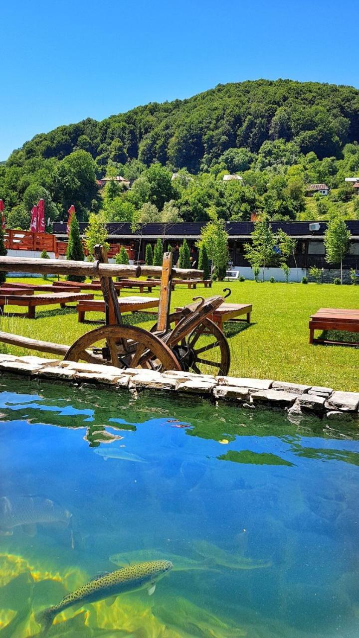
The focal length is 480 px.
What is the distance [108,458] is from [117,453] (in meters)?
0.10

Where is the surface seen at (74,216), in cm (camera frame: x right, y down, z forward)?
(-602, -591, 2773)

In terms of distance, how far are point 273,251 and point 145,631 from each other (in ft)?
132

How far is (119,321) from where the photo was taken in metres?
5.16

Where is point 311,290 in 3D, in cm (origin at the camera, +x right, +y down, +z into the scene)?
(742, -161, 2709)

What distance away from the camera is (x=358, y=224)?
1641 inches

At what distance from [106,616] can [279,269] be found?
131 feet

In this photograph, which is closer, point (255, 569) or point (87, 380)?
point (255, 569)

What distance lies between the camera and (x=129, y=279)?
2288 centimetres

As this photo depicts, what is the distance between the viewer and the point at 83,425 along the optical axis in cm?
419

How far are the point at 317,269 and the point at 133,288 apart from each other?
64.4 ft

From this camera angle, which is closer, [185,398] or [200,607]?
[200,607]

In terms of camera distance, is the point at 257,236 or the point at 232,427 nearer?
the point at 232,427

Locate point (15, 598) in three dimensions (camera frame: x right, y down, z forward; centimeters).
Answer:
(-76, 129, 223)

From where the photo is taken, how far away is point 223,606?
7.26 ft

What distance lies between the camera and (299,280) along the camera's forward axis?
40812 millimetres

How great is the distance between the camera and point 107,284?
5109 millimetres

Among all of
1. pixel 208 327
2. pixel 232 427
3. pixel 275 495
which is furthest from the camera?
pixel 208 327

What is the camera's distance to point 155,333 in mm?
5504

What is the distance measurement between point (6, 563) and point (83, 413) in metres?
2.03

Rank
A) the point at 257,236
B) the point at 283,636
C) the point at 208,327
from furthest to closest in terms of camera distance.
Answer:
the point at 257,236 > the point at 208,327 > the point at 283,636

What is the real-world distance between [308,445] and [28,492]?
208 centimetres

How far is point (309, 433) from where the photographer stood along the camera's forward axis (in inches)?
156
